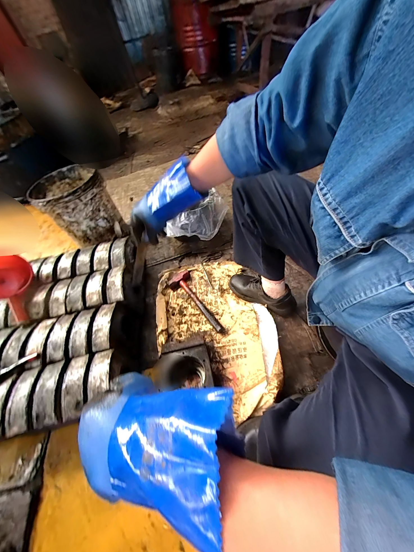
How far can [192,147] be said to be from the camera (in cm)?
131.0

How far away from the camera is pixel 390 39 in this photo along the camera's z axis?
0.15m

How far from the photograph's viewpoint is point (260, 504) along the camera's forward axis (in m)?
0.13

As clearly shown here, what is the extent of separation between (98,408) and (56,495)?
600mm

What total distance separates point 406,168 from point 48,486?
95.6 centimetres

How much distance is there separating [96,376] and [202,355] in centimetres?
29.5

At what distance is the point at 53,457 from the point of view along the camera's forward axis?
0.56 meters

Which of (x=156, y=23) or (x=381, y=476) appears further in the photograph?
(x=156, y=23)

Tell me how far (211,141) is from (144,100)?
1720mm

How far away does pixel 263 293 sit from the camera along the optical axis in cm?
67.3

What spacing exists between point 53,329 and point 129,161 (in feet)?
4.01

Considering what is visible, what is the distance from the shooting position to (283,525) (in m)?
0.12

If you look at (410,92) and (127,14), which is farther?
(127,14)

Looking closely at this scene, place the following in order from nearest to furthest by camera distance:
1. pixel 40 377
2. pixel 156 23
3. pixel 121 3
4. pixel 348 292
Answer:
pixel 348 292 < pixel 40 377 < pixel 121 3 < pixel 156 23

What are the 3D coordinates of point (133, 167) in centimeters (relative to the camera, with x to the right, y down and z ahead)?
(-50.1, -73.5, 131.8)

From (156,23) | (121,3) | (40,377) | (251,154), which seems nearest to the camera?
(251,154)

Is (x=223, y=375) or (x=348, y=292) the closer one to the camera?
(x=348, y=292)

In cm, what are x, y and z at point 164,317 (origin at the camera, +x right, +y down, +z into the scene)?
(-16.3, 15.8, 73.3)

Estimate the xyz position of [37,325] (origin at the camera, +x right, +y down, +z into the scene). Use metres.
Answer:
(-0.562, 0.164, 0.641)

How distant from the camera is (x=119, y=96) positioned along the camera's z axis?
1610 millimetres

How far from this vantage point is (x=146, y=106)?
1513 mm

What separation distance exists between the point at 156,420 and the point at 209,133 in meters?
1.59

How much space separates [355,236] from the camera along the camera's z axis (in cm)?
21.0
